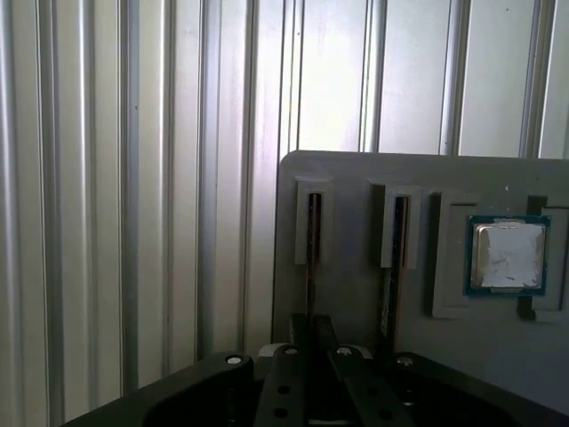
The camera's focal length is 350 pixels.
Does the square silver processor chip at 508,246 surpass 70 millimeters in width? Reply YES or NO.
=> NO
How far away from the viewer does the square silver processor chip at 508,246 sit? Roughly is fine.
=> It's about 0.15 meters away.
